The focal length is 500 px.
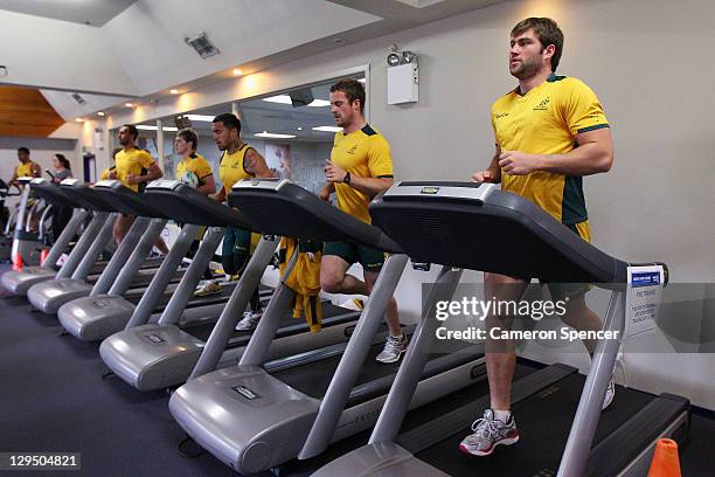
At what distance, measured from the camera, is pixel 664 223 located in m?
2.63

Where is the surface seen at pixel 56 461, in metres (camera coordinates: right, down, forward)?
(-1.24, 0.92, 2.07)

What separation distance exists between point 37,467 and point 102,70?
590 centimetres

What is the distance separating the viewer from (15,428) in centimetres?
235

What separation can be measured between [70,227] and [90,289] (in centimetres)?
121

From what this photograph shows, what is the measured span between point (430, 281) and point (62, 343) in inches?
107

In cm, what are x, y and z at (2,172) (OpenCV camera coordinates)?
(-695, -129, 983)

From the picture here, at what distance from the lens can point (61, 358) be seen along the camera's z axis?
3311 millimetres

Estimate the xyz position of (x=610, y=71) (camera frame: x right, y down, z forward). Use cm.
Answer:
(140, -92, 277)

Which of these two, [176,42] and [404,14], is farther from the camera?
[176,42]

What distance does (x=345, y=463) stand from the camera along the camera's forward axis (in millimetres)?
1615

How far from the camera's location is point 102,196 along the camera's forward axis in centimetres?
384

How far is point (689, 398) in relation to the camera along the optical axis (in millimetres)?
2625

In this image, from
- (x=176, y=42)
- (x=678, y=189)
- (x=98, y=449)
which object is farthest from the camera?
(x=176, y=42)

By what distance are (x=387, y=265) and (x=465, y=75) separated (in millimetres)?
1916

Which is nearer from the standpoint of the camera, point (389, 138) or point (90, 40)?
point (389, 138)

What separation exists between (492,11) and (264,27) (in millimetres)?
2140

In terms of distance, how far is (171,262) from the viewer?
3312 mm

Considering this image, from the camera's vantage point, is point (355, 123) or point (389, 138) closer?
point (355, 123)

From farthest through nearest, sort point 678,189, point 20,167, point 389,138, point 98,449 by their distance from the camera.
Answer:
point 20,167, point 389,138, point 678,189, point 98,449

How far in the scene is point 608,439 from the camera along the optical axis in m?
1.94

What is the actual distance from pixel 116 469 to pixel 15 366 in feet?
5.41

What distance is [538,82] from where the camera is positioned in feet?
6.39
